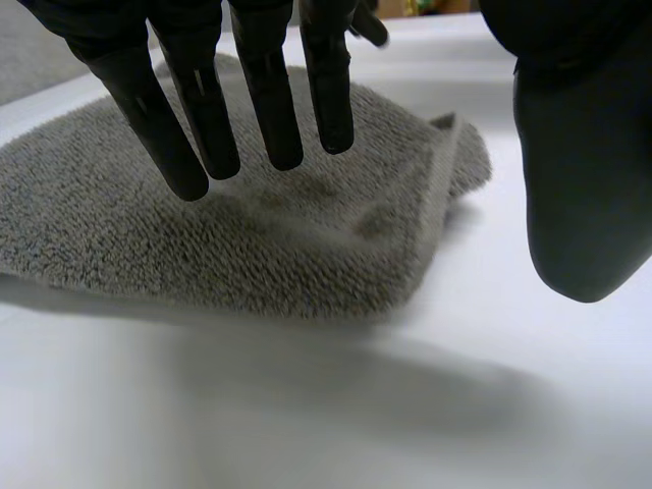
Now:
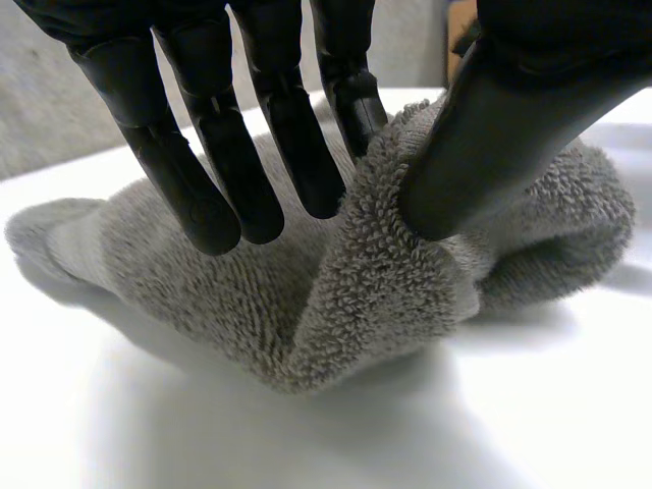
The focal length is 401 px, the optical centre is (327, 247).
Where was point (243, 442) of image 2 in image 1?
[146, 385]
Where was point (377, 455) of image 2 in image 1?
[265, 367]
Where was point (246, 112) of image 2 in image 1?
hidden
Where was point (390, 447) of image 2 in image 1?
[276, 358]
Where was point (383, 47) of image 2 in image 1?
out of view
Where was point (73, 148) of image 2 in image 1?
out of view
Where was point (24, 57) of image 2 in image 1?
out of view
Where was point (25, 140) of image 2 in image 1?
out of view
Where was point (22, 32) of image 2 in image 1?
out of view
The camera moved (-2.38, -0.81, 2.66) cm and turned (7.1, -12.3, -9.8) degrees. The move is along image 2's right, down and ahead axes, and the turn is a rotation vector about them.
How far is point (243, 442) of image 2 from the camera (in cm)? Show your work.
In image 1: (146, 385)
Lens distortion: small
Corrected for the turn = (146, 385) rotated by (-7.1, 12.3, 9.8) degrees = (212, 405)
Shift in y = 405 − 442 = -37 px
Pixels from centre = 405 − 247 = 158 px
Depth = (focal length × move down − pixels from centre × move ahead) ÷ shift = (401 × (-0.81) − 158 × 2.66) ÷ (-37) = (-324.81 − 420.28) ÷ (-37) = -745.09 ÷ (-37) = 20.1 cm
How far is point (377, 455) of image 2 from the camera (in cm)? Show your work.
In image 1: (265, 367)
Lens distortion: small
Corrected for the turn = (265, 367) rotated by (-7.1, 12.3, 9.8) degrees = (326, 416)
Shift in x = 326 − 377 = -51 px
Pixels from centre = 326 − 327 = -1 px
Depth = (focal length × move right − pixels from centre × move ahead) ÷ shift = (401 × (-2.38) − (-1) × 2.66) ÷ (-51) = (-954.38 − (-2.66)) ÷ (-51) = -951.72 ÷ (-51) = 18.7 cm
